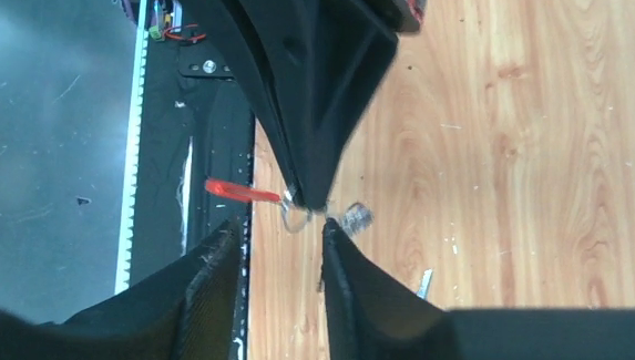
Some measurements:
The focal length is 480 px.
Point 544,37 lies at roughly 54.9 centimeters from the camera.
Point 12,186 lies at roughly 47.7 centimeters from the camera.
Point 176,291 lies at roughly 8.6 centimeters from the camera.
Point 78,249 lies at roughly 47.3 centimeters from the camera.
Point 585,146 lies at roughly 53.2 centimeters from the camera.
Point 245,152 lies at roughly 50.2 centimeters from the camera.
